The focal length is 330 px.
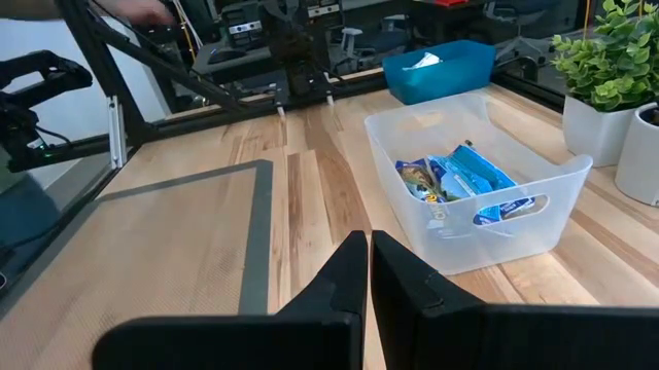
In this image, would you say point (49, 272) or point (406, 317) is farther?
point (49, 272)

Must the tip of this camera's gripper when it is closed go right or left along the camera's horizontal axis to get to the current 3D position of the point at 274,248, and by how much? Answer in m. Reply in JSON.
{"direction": "left", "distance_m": 0.075}

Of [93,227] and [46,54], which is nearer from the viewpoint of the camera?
[93,227]

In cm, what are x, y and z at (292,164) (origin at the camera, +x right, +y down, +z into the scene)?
(-6.5, -3.2, 50.8)

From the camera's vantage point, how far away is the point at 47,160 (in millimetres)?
727

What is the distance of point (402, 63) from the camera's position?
27.34 inches

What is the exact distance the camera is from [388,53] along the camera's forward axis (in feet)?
11.215

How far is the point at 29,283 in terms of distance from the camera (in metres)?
0.376

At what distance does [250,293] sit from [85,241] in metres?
0.281

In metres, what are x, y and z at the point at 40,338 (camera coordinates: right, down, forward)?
(-0.270, 0.140, 0.303)

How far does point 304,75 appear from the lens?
0.696 meters

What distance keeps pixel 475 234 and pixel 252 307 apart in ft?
0.642

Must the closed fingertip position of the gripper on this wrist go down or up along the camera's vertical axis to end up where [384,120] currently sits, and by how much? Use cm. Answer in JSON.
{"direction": "up", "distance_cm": 9.9}

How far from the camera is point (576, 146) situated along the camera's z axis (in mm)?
385

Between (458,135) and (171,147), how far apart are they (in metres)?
0.548

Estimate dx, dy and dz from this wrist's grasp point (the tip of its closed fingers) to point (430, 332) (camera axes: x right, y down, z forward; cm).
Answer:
(0.5, 0.5, -5.6)

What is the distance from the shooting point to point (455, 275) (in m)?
0.277

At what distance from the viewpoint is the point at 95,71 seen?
648 mm

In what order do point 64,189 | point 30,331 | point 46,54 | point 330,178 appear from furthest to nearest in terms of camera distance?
1. point 46,54
2. point 64,189
3. point 330,178
4. point 30,331

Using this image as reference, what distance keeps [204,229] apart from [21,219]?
1.127ft

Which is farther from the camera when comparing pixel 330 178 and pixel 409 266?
pixel 330 178

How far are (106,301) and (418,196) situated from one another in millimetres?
328

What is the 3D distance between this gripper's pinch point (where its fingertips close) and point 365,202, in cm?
28.2

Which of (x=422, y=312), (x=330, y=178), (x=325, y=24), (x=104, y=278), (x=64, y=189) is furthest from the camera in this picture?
(x=64, y=189)

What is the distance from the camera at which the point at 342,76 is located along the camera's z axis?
802mm

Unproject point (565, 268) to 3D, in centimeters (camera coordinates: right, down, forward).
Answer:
(18.2, 6.5, 26.2)

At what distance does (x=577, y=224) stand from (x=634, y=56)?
0.152m
